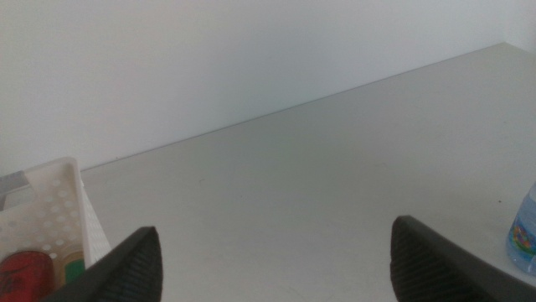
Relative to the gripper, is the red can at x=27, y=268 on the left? yes
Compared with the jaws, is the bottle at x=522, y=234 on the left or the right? right
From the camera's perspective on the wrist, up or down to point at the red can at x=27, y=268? down
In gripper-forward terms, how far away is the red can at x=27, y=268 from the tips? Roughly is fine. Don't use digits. twenty-five centimetres
